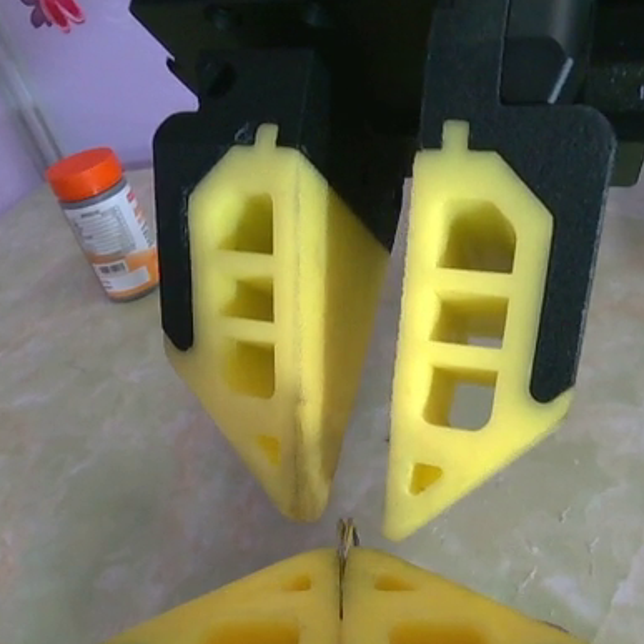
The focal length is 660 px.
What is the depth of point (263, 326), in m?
0.11
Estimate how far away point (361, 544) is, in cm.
28.6
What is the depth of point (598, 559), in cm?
25.5
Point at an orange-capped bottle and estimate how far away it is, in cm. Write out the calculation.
Position in the image: (99, 205)
Edge pixels: (75, 154), (145, 294)
Apparent span = √((145 - 75)² + (294 - 154)²) = 157 px
Real span ≈ 11.5 cm
Distance from the camera = focal length · real span / apparent span = 660 · 11.5 / 157 = 48.3 cm
